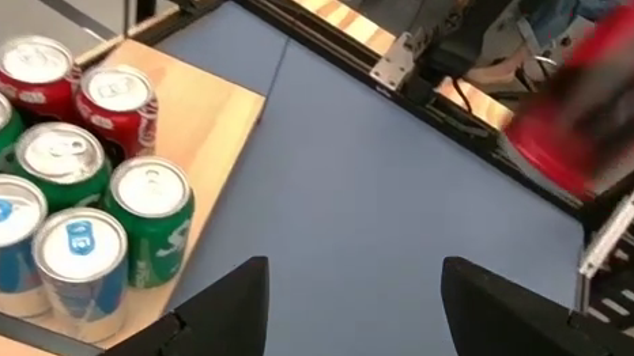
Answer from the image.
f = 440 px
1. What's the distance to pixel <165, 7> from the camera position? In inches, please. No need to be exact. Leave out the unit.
28
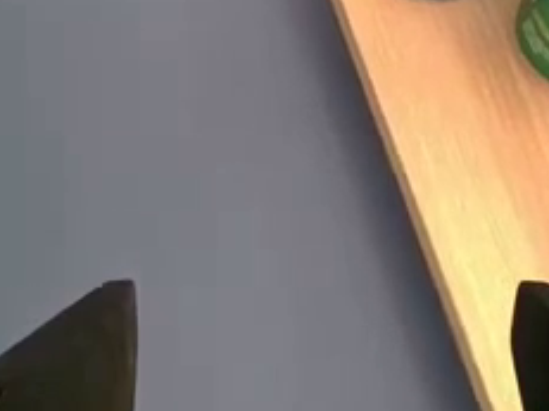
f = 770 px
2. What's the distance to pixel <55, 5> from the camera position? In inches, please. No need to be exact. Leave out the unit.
15
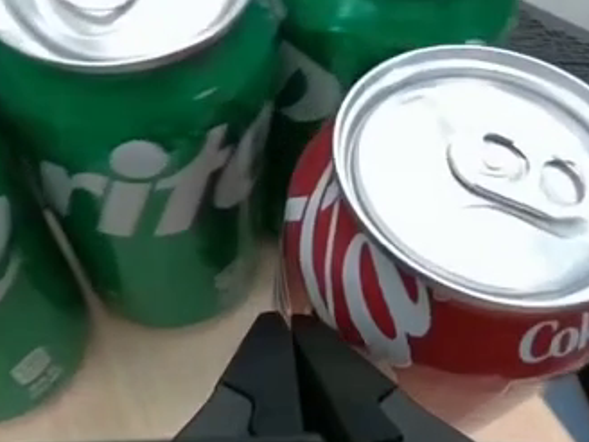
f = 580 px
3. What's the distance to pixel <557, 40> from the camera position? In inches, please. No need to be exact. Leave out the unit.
32
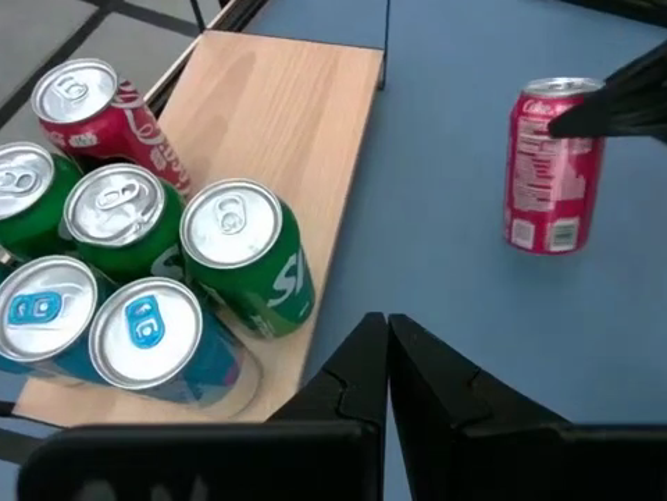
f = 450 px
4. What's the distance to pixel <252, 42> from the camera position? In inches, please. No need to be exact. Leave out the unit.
19
